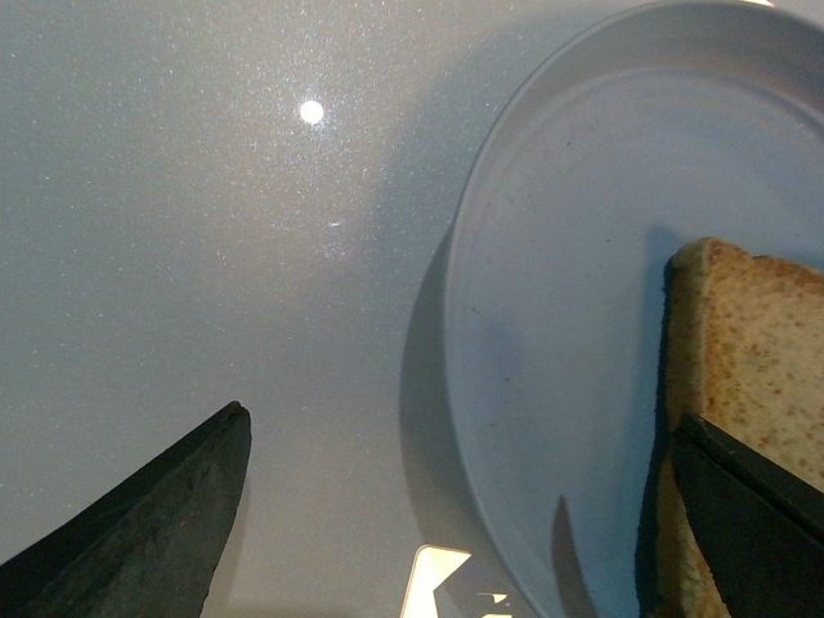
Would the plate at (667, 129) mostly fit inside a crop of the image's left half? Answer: no
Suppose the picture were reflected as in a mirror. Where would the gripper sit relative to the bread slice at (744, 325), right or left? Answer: right
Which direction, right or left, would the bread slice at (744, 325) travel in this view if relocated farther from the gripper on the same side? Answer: right
